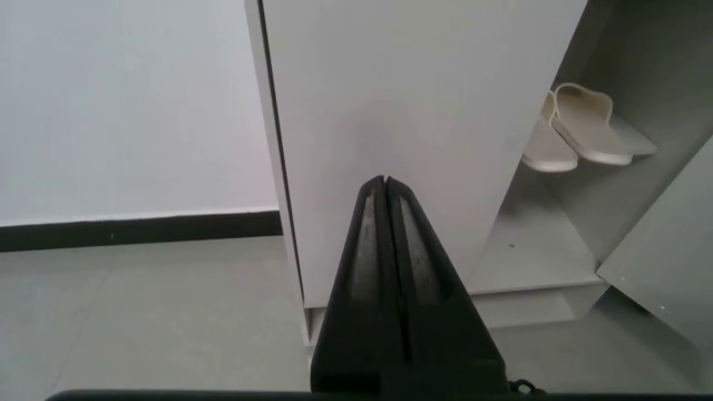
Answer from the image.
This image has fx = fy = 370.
The surface at x=211, y=326 is at a depth of sixty-two centimetres.
The surface at x=636, y=291 is at a depth of fifty centimetres.
The surface at x=202, y=114 is at a depth of fifty-six centimetres.
The surface at x=128, y=26 is at a depth of forty-seven centimetres.
